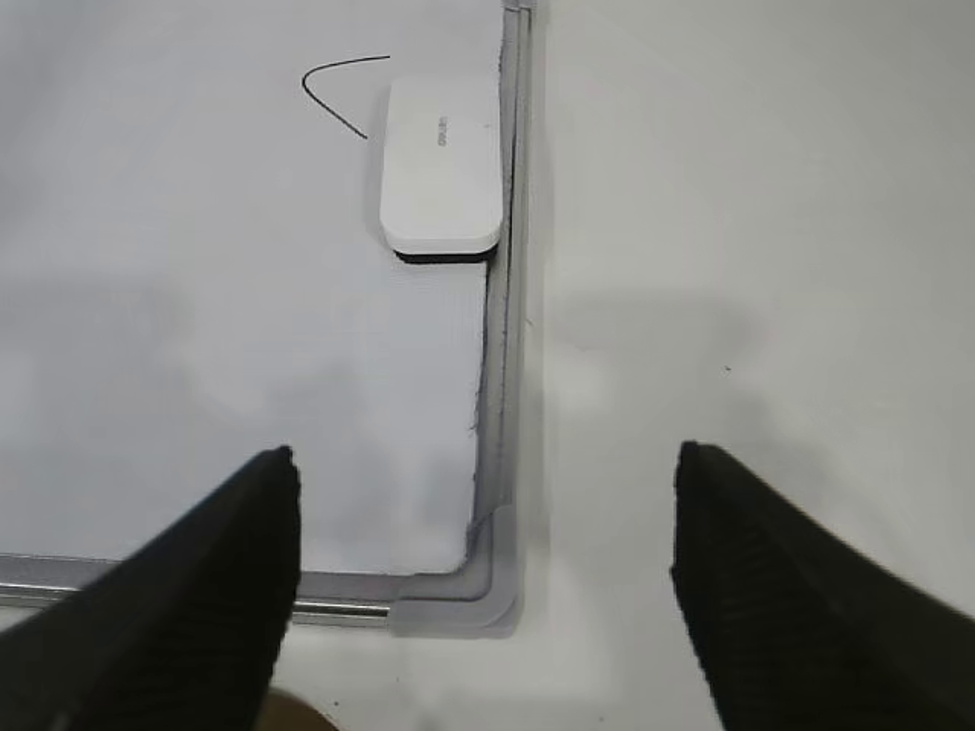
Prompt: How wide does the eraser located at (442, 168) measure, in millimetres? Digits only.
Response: 61

